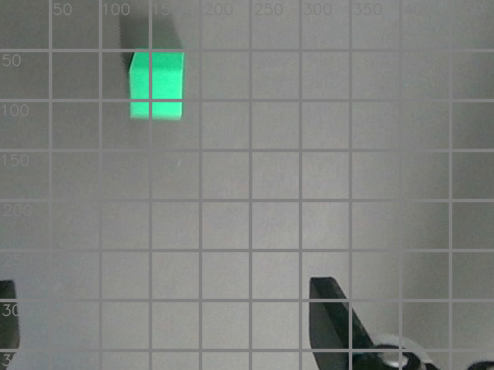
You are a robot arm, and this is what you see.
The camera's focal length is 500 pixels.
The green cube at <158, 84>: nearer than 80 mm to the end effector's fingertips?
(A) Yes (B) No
B
